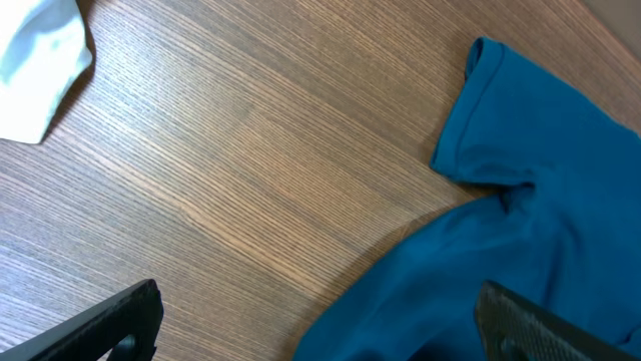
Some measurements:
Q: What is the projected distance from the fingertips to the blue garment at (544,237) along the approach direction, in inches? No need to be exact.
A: 7in
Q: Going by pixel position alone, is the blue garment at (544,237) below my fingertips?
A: No
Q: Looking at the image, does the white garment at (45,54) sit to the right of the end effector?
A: No
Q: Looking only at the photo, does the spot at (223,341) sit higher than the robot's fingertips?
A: No
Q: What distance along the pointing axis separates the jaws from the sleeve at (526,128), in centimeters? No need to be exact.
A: 22cm
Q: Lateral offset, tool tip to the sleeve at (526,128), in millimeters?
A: Right by 192mm
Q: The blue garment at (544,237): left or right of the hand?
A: Right
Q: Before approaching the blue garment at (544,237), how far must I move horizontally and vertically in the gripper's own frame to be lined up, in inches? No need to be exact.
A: Right by 9in, down by 5in
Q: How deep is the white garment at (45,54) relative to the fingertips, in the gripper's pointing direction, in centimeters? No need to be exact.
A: 14cm
